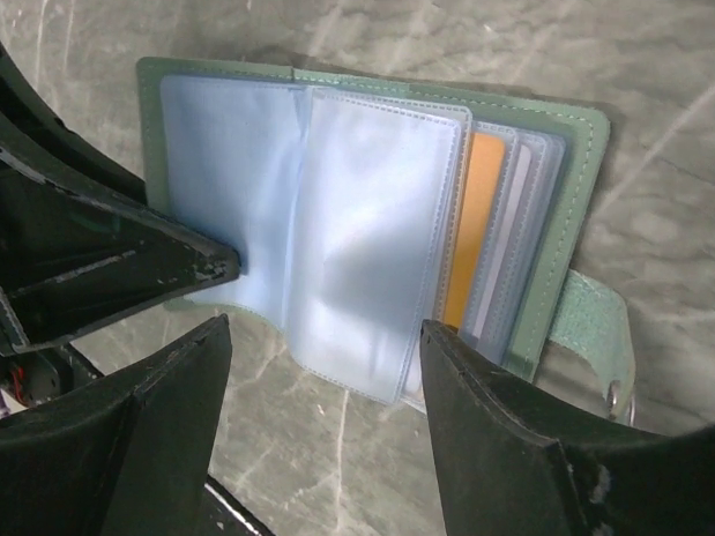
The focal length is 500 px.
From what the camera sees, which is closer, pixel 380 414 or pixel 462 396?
pixel 462 396

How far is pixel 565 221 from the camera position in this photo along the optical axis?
13.4 centimetres

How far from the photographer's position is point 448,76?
14.7cm

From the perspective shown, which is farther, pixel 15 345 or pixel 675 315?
pixel 15 345

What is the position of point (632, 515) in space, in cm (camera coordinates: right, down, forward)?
(2.5, 2.3, 4.7)

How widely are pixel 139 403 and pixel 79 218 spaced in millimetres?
110

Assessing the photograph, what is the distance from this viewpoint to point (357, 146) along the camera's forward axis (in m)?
0.15

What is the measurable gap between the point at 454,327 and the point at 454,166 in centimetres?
4.8

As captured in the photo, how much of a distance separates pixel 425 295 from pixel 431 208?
1.07 inches

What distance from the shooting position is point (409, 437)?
0.19 metres

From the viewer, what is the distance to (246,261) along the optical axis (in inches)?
7.81

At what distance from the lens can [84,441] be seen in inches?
2.60

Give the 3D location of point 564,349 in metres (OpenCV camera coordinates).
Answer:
(0.059, 0.023, 0.144)

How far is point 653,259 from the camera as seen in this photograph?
128mm

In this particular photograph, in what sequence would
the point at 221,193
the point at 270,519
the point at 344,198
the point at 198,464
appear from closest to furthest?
1. the point at 198,464
2. the point at 344,198
3. the point at 221,193
4. the point at 270,519

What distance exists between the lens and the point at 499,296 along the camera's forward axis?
14.4cm

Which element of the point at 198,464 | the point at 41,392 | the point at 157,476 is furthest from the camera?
the point at 41,392

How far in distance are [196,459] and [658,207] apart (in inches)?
4.99

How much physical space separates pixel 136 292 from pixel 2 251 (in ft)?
0.15

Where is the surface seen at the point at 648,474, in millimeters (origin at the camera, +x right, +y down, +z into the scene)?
(25, 18, 44)

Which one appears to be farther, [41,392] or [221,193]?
[41,392]

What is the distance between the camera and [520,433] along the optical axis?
68mm

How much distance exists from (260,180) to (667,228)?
0.419 feet
